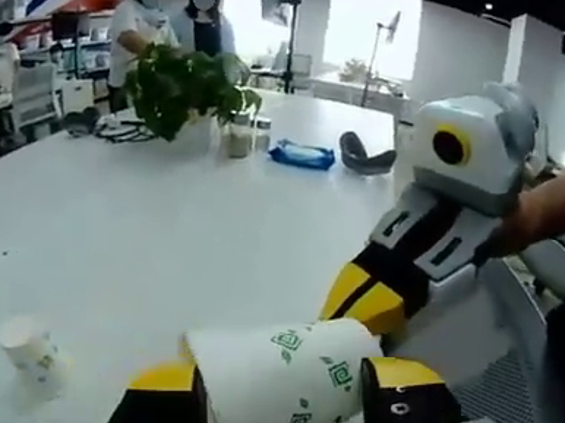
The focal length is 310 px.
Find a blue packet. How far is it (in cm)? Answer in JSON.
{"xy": [292, 154], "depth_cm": 82.4}
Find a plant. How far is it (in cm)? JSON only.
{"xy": [174, 88], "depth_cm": 66.6}
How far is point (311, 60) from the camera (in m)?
4.610
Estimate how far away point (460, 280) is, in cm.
15.6
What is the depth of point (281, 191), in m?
0.689
